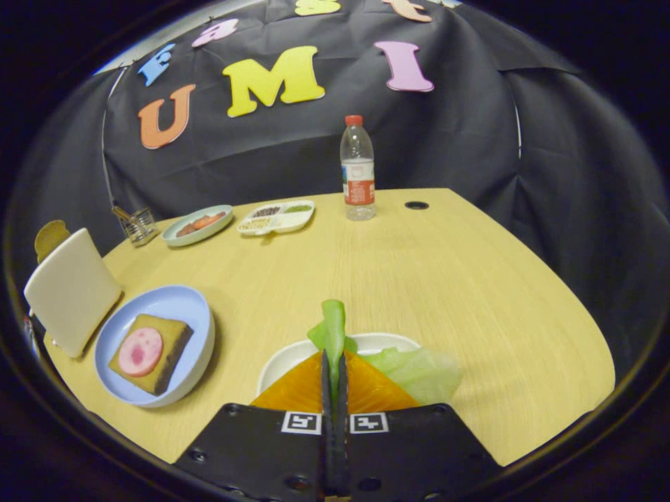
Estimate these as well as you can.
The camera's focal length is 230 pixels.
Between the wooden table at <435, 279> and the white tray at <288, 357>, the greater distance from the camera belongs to the wooden table.
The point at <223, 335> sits 21.7 cm from the camera.
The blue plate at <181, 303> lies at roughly 24.3 cm from the camera.
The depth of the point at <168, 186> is 71.0 cm.
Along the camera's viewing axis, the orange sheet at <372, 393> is 8.5 cm out.
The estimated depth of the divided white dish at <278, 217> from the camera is 48.3 cm.
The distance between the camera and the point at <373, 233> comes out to 38.7 cm.
